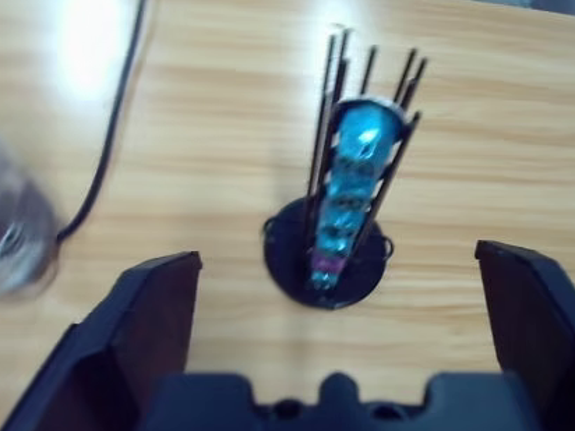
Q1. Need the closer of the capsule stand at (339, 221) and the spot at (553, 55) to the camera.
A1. Going with the capsule stand at (339, 221).

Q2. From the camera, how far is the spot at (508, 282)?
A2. I'd estimate 10.4cm.

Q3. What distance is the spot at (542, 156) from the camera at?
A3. Close to 43.7cm.

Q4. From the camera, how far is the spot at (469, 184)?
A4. Estimated at 41.6cm.

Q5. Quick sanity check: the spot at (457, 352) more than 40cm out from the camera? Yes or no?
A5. No

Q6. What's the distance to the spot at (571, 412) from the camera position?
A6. That's 7.4cm.

